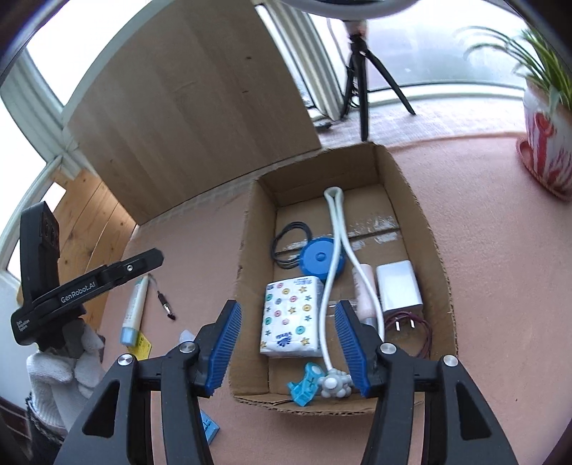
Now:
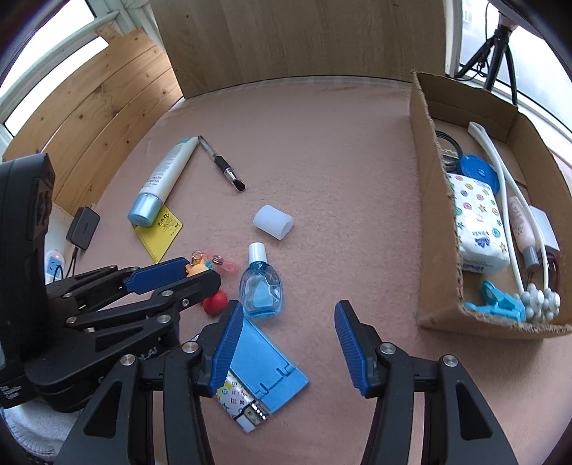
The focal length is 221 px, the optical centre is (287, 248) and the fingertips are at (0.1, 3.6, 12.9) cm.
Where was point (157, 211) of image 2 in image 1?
[136, 337]
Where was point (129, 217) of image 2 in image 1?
[121, 342]
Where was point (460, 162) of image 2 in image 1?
[304, 252]
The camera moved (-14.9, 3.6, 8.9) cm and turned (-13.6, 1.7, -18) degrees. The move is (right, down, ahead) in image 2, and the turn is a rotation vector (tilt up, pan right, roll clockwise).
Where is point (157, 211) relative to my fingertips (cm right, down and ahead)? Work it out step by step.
In image 1: (136, 337)
Lens distortion: too large to triangulate
Estimated depth: about 21.6 cm
Right of the camera: about -14.6 cm
Down from the camera: about -4.2 cm
From the fingertips = (right, down, depth) - fingertips = (-14.6, -4.2, 21.6) - (0.1, 3.6, 12.9) = (-14.7, -7.8, 8.7) cm
Between the fingers? no
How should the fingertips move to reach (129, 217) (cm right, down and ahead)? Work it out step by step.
In image 1: (121, 342)
Lens distortion: too large to triangulate
Estimated depth: about 20.8 cm
Right of the camera: about -18.4 cm
Down from the camera: about -3.6 cm
From the fingertips = (right, down, depth) - fingertips = (-18.4, -3.6, 20.8) - (0.1, 3.6, 12.9) = (-18.5, -7.2, 7.9) cm
Between the fingers? no
